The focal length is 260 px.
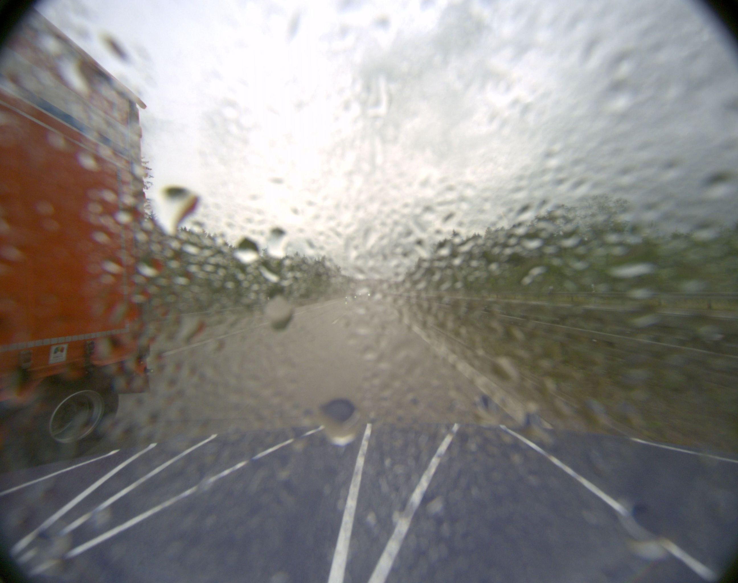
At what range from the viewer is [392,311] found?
20.4 metres

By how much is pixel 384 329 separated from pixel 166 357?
25.3 ft

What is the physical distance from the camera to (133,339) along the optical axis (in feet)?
10.2

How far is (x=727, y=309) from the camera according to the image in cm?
1290

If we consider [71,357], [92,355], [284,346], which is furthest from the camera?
[284,346]

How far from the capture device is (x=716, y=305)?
1359 cm

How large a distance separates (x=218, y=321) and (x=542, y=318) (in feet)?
56.5

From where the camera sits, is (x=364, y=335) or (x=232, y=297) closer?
(x=364, y=335)

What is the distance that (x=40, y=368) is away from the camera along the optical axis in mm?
2259

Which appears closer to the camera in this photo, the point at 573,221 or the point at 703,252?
the point at 703,252

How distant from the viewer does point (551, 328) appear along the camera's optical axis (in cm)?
564

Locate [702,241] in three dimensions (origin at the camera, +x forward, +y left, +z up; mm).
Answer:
(30317, -38891, 6222)

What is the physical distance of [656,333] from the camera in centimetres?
321

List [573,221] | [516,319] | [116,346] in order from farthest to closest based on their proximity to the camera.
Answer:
1. [573,221]
2. [516,319]
3. [116,346]

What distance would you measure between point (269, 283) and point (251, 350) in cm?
2451

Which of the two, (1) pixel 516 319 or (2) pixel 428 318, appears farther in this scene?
(2) pixel 428 318

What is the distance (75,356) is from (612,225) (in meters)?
94.8

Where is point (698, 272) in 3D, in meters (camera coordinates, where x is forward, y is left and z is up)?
(24.04, -30.44, 1.99)

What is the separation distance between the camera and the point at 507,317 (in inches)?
272

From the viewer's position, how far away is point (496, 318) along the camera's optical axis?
843 centimetres

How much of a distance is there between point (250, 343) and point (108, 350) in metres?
6.12

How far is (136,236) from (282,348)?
5.28 m

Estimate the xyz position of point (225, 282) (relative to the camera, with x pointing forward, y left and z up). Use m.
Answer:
(21.84, 12.25, 0.99)
